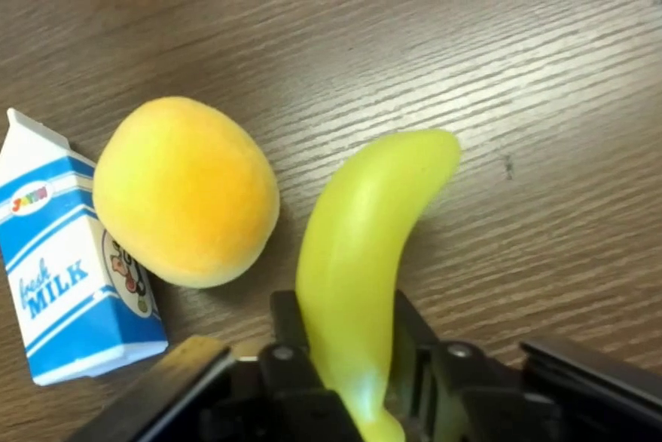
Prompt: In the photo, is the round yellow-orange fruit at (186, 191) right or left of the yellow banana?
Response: left

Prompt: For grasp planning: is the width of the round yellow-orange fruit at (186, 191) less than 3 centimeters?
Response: No.

